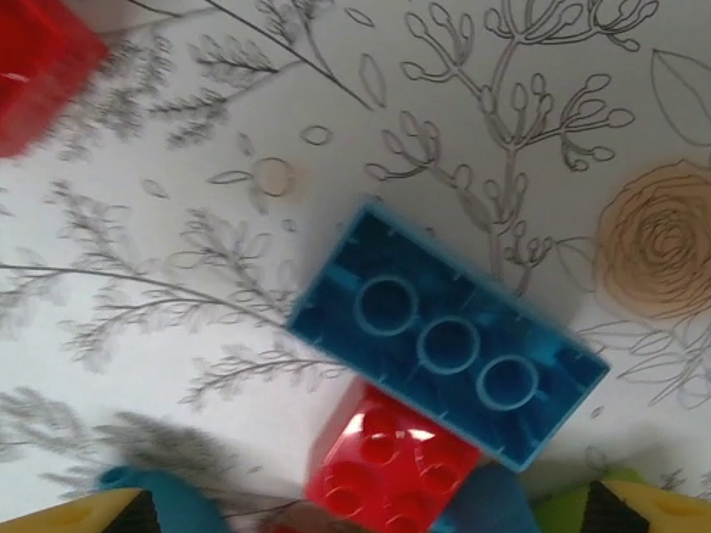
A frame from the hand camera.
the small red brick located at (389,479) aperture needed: 31 mm
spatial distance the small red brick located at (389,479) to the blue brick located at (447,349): 35 mm
